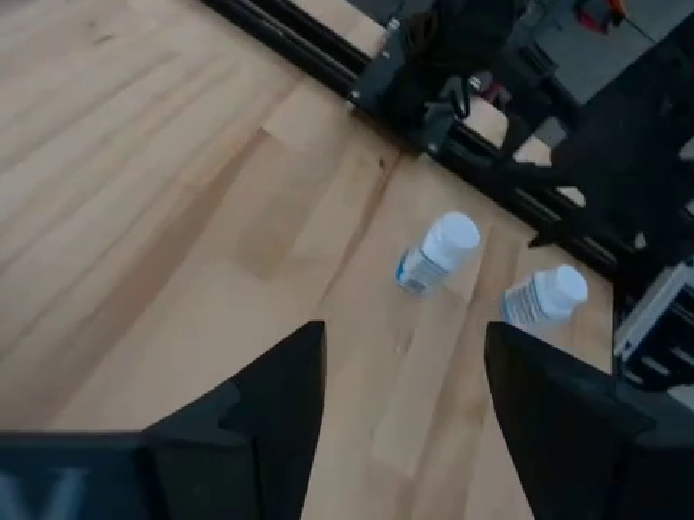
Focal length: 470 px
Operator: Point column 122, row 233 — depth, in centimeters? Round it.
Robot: About 37 centimeters.
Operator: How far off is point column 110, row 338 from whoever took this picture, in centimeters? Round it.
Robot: Roughly 33 centimeters from the viewpoint.
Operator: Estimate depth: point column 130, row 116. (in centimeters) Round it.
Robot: Estimated at 43 centimeters.
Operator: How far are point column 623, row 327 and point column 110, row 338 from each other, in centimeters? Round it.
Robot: About 55 centimeters apart.
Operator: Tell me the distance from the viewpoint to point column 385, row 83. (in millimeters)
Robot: It's about 549 millimeters away.
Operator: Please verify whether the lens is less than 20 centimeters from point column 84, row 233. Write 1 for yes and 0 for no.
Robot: 0
